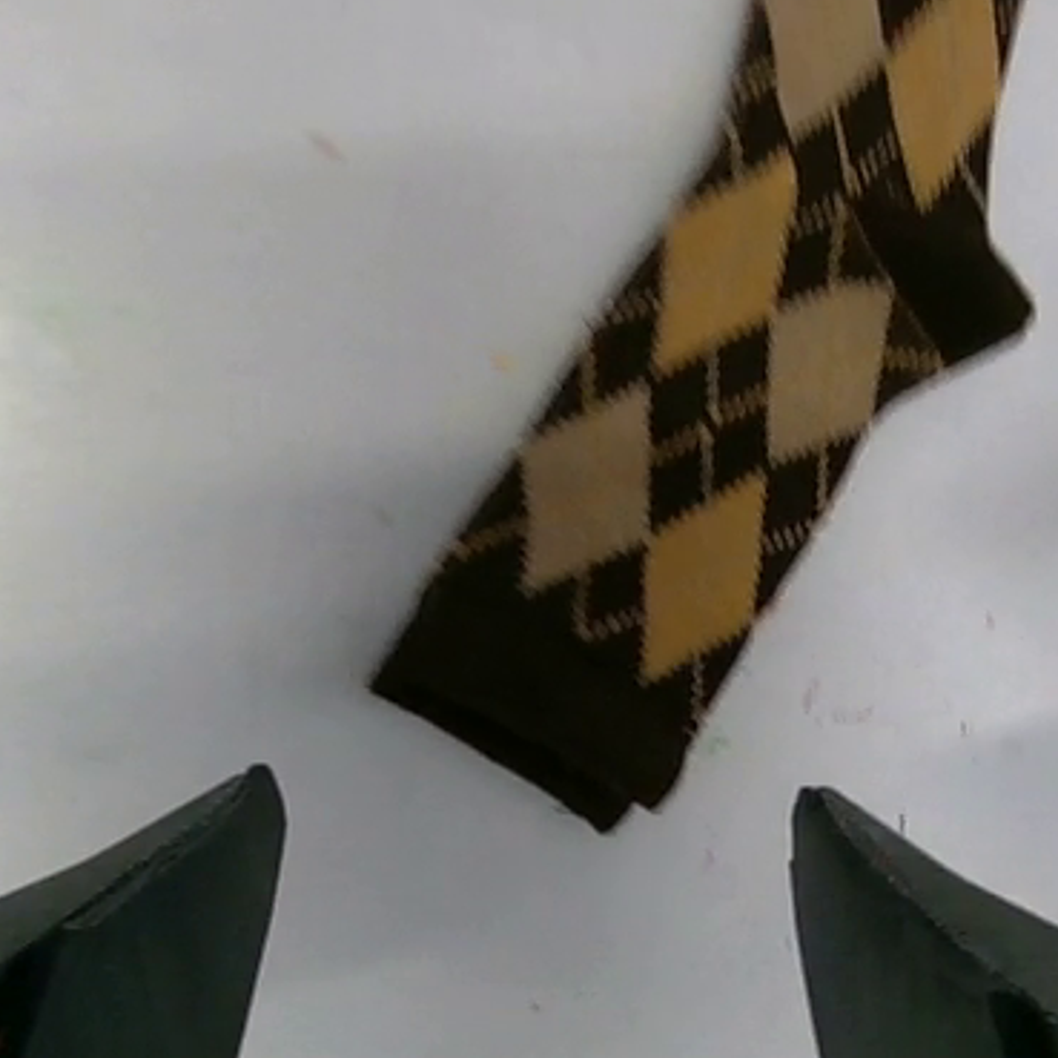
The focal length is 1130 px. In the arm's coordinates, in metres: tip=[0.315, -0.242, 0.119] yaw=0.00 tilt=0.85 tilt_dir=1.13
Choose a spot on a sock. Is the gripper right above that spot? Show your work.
Sock: at (821, 276)
Spot straight below the gripper: (340, 694)
Offset right in the picture ≈ 0.115 m
Offset up in the picture ≈ 0.098 m
Picture right, in the arm's axes = (cos(yaw), sin(yaw)) = (cos(0.00), sin(0.00)) = (1.000, 0.000)
Picture up, in the arm's axes = (-sin(yaw), cos(yaw)) = (0.000, 1.000)
Move = offset right × picture right + offset up × picture up = 0.115 × (1.000, 0.000) + 0.098 × (0.000, 1.000) = (0.115, 0.098) m
Goal = tip + move = (0.315, -0.242) + (0.115, 0.098) = (0.430, -0.144) m
Distance to move = √(0.115² + 0.098²) = 0.151 m
Lined up (within 0.02 m)? 0.151 ≥ 0.02, so no
